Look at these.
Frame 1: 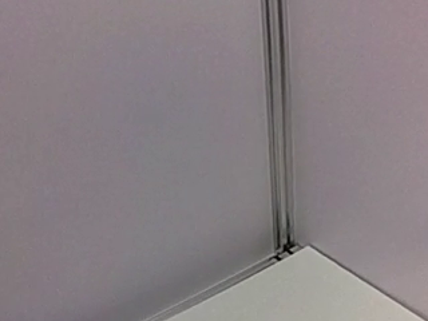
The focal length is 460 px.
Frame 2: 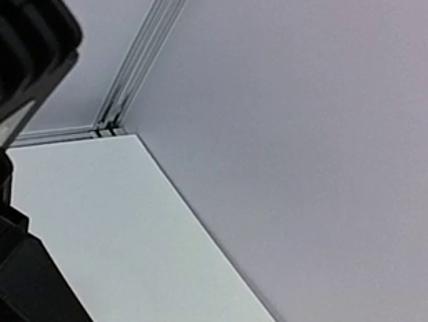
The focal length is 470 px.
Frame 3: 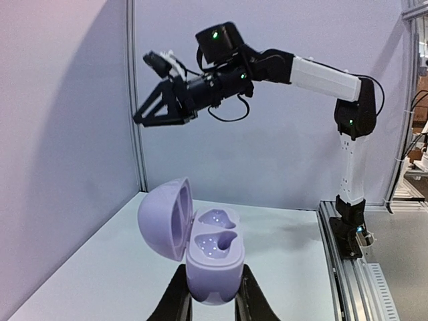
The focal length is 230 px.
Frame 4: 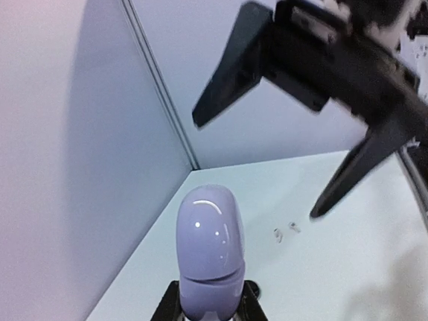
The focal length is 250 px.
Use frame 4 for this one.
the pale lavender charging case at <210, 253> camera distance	68mm
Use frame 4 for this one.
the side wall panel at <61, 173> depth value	489mm
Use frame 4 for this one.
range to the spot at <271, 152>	864mm
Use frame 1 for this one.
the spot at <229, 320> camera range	699mm
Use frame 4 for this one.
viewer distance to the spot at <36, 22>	432mm
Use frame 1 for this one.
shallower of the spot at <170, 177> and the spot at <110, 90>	the spot at <110, 90>
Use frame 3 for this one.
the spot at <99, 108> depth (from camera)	669mm
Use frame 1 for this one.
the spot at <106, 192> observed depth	669mm
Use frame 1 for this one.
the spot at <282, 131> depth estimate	803mm
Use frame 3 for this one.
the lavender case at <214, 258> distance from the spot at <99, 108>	726mm
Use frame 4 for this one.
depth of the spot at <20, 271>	353mm
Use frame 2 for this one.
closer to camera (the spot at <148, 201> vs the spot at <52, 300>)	the spot at <52, 300>
